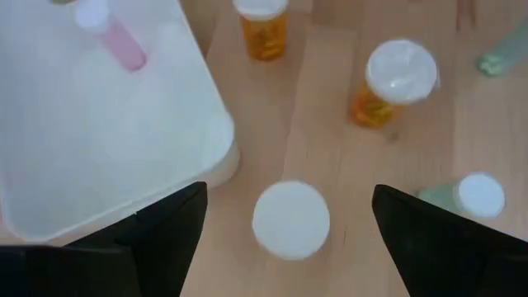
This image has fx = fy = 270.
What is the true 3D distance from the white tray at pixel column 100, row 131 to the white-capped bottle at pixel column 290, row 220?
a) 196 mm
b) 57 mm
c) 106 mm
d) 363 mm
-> a
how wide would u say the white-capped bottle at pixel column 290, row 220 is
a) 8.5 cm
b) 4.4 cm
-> b
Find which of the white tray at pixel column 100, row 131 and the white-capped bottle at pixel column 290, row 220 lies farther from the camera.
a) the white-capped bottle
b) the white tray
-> b
